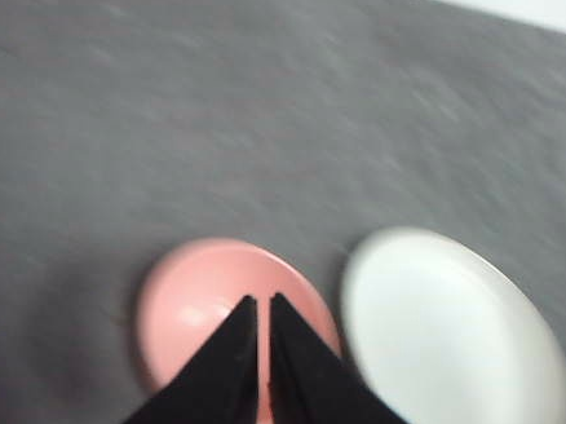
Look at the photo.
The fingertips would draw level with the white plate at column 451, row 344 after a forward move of 11.4 inches.
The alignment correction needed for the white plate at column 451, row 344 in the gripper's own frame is 5.9 inches to the right and 8.9 inches down.
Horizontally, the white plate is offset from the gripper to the right.
